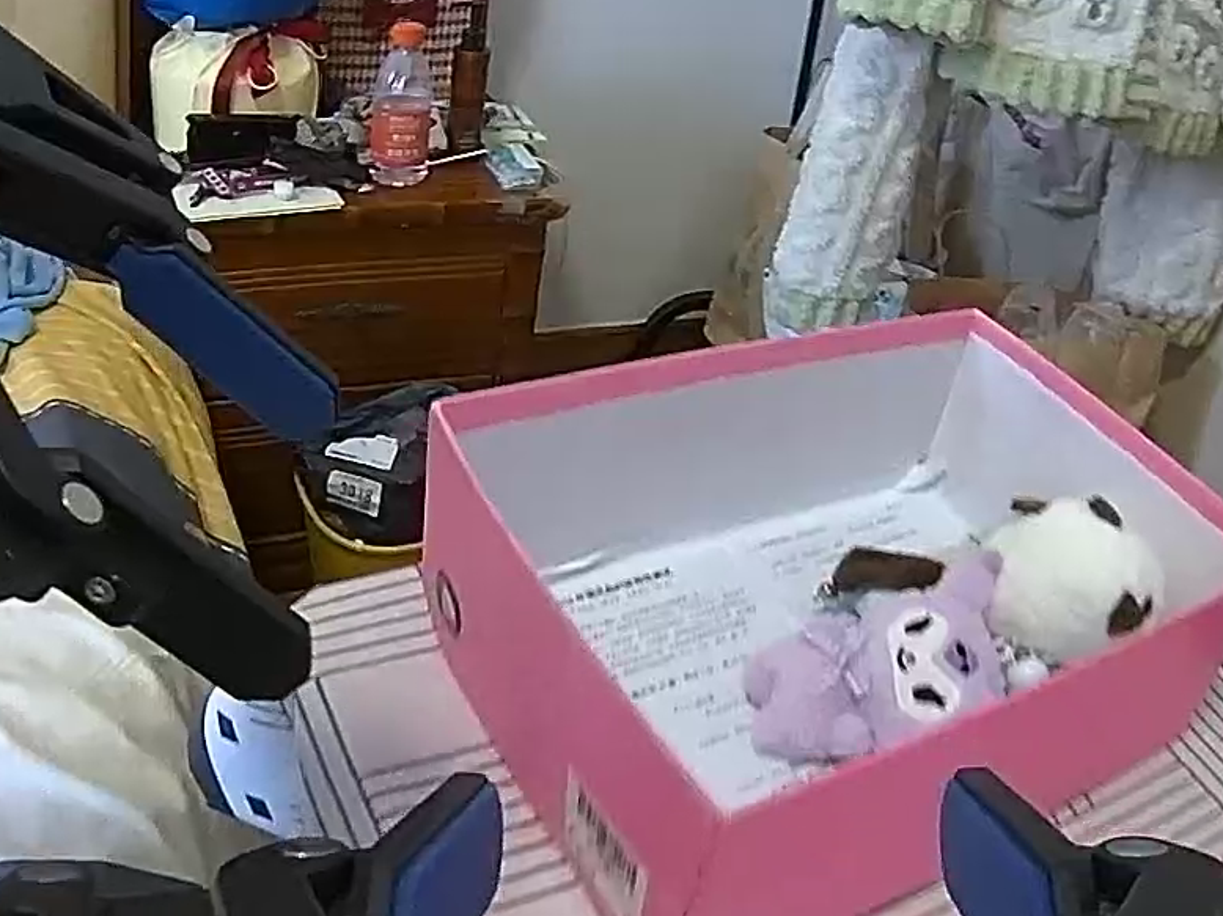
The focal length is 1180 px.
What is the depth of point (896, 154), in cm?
110.5
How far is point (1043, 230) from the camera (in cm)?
161.9
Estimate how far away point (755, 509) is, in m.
0.569
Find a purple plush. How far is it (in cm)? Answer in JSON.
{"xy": [892, 668], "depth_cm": 45.5}
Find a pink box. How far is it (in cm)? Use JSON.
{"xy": [656, 512], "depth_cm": 53.3}
